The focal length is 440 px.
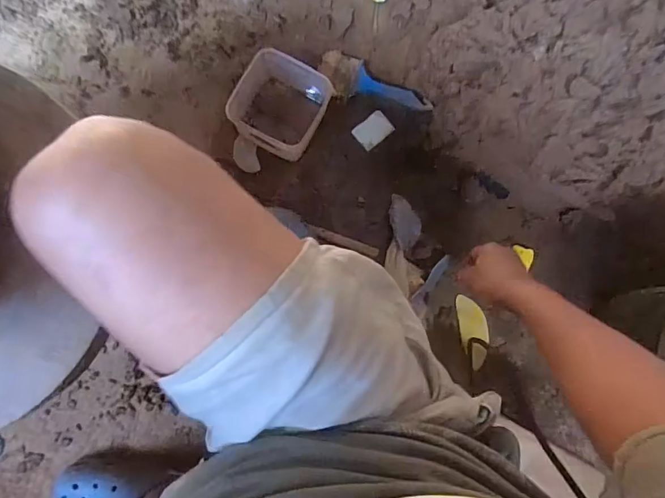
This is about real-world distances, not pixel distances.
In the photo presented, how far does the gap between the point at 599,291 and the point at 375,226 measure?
426 millimetres

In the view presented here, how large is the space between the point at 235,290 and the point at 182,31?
62.5 cm

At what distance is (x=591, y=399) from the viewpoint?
402 mm

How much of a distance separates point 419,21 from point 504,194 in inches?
13.02

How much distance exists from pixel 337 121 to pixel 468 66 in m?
0.23

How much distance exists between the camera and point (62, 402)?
2.265ft

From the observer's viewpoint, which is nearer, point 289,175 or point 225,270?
point 225,270

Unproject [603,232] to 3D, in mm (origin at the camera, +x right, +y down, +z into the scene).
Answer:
(468, -29, 767)

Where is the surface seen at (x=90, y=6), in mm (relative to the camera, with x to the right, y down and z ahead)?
(-396, -398, 729)

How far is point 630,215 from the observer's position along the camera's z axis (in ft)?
2.49

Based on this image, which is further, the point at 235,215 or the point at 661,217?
the point at 661,217

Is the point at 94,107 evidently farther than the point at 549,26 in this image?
Yes

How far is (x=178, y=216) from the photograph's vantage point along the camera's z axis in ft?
0.90

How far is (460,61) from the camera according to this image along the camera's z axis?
71.6cm

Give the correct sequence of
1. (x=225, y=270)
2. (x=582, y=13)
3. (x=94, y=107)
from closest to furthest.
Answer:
(x=225, y=270) < (x=582, y=13) < (x=94, y=107)

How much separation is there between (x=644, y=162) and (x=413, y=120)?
1.165 ft

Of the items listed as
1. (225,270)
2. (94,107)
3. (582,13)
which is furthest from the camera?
(94,107)

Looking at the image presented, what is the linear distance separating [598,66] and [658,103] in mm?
104

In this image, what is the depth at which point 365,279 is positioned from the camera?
40.7 centimetres

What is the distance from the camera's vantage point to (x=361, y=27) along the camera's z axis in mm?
773

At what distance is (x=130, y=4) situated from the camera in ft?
2.40

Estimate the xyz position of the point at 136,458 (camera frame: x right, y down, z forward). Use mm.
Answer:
(-290, 311, 658)

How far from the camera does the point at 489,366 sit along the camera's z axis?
0.75 m
